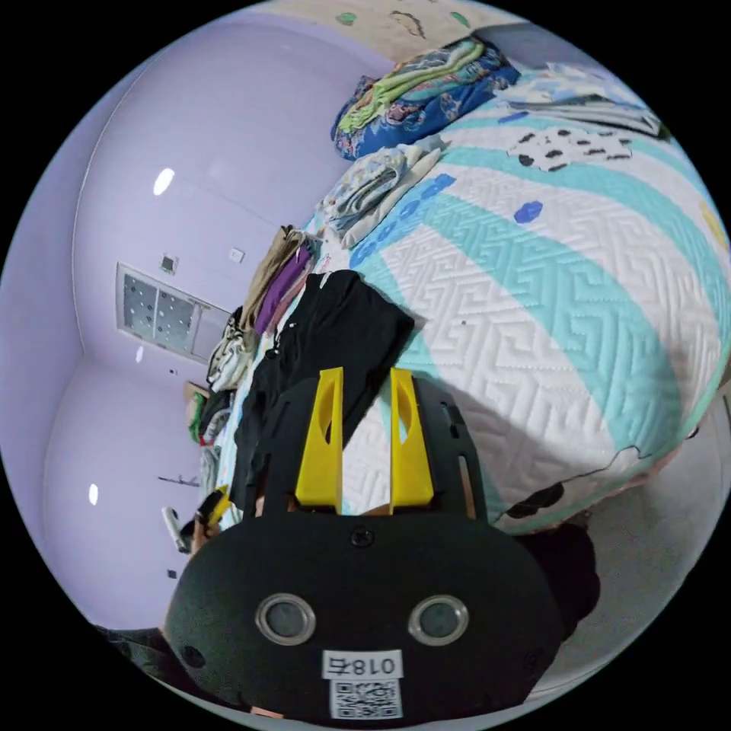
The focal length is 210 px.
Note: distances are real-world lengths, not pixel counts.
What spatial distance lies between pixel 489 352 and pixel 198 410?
10.437ft

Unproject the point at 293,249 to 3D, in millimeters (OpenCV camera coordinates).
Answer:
(-245, -406, 618)

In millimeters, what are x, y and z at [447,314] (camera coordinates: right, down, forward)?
(73, -53, 187)

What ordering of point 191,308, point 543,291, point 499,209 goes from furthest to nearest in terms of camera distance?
point 191,308, point 499,209, point 543,291

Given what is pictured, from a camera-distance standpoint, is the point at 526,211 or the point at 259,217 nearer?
the point at 526,211

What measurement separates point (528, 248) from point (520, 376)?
12.1cm

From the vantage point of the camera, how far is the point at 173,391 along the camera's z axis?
2393 mm

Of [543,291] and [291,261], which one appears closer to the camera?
[543,291]

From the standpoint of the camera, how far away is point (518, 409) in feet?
0.39

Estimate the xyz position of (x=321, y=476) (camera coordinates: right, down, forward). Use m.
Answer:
(-0.015, 0.034, 0.065)

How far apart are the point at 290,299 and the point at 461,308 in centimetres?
63.3

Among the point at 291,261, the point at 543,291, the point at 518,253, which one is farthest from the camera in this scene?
the point at 291,261

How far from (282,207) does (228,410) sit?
139.5 centimetres

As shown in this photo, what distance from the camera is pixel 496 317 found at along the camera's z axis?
149 mm

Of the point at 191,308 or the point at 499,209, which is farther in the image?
the point at 191,308

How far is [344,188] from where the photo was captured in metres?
0.49

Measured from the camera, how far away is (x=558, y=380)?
103mm

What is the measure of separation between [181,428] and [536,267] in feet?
11.77

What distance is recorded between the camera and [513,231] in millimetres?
156

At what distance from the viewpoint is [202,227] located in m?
1.12

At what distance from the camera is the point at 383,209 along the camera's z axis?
38.5 cm

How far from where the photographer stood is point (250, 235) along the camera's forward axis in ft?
4.29

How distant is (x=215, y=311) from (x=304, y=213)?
1.26 m
